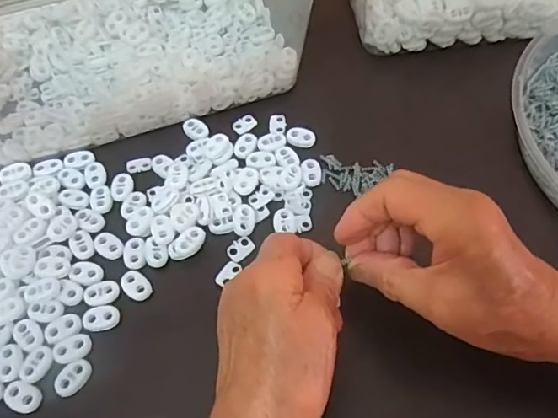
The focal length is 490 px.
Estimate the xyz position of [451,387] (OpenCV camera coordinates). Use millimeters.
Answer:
(110, 114, 315)

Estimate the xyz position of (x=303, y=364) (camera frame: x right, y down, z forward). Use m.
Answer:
(0.011, 0.068, 0.218)

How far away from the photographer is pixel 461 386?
31.4 cm

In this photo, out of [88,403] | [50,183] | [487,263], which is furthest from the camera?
[50,183]

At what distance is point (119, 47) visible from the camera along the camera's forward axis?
420mm

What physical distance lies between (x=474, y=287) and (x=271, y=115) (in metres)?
0.225

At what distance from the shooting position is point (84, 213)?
0.351 metres

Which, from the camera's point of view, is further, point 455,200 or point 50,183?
point 50,183

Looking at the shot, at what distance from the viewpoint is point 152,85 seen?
38.4cm

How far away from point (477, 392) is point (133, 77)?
0.333m

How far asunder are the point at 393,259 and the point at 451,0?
9.96 inches

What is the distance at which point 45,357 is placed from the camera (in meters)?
0.301

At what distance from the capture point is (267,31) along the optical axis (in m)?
0.433

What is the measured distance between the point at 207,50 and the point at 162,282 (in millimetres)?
207

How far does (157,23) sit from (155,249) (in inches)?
8.88

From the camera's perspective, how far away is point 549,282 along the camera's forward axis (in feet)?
0.768

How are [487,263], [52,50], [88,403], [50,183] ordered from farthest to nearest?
[52,50]
[50,183]
[88,403]
[487,263]

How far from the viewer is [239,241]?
33.8 cm

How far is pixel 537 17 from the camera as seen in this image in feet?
1.329

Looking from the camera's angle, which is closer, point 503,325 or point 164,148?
point 503,325

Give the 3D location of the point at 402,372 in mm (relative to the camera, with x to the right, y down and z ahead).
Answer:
(81, 107, 324)

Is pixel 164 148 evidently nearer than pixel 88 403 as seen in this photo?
No

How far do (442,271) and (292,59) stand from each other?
0.732ft
